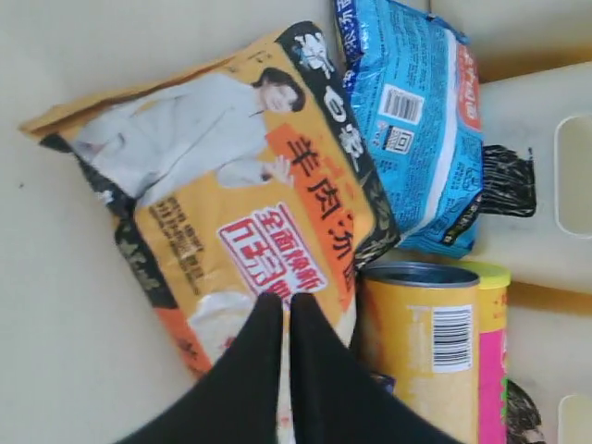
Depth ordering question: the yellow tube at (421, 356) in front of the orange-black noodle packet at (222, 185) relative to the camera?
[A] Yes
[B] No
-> [B] No
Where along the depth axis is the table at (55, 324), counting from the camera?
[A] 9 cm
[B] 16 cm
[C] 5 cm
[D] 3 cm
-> [B] 16 cm
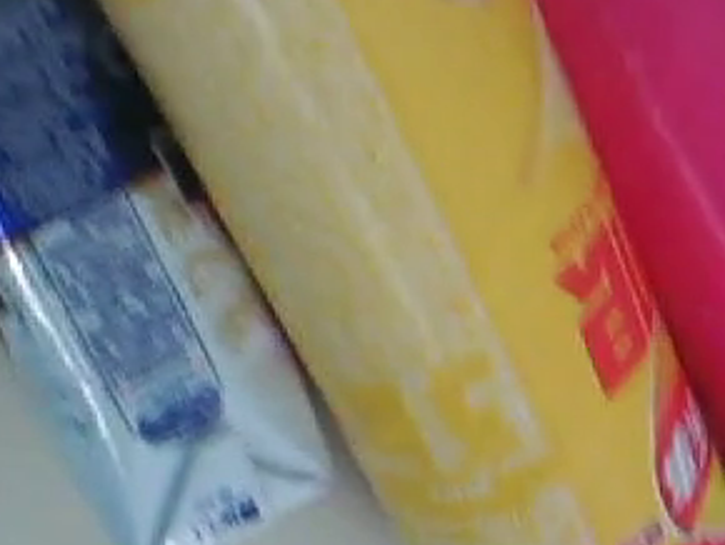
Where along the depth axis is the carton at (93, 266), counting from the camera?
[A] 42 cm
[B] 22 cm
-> [B] 22 cm
